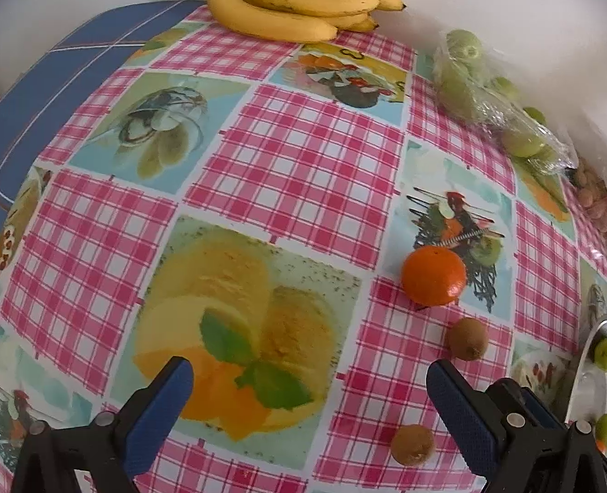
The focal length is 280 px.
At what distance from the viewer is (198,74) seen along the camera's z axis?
0.203 meters

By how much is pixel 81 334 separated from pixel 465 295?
0.801 feet

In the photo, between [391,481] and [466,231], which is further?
[466,231]

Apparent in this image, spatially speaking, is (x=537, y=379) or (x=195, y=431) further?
(x=537, y=379)

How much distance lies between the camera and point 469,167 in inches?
8.12

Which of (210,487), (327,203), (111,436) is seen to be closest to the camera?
(111,436)

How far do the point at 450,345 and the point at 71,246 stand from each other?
0.809 ft

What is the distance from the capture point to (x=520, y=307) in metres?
0.169

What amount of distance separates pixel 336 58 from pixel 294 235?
20.6 cm

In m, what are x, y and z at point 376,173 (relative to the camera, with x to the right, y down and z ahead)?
(0.050, -0.051, 0.186)

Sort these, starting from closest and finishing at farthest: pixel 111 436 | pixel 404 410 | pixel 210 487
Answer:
pixel 111 436
pixel 210 487
pixel 404 410

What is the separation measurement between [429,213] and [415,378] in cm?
11.1

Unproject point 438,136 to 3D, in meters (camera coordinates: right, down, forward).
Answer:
(0.116, -0.098, 0.213)

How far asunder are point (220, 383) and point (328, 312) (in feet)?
0.225

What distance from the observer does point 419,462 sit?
0.342 feet

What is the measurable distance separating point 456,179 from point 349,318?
14.5 cm

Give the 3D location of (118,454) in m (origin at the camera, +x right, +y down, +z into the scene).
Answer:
(-0.049, 0.052, 0.046)

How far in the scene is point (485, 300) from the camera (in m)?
0.166

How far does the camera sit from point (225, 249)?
6.00 inches

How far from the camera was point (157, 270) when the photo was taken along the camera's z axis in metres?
0.143

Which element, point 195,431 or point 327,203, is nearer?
point 195,431

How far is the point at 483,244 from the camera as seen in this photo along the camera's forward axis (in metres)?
0.182

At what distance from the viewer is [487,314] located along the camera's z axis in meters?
0.162
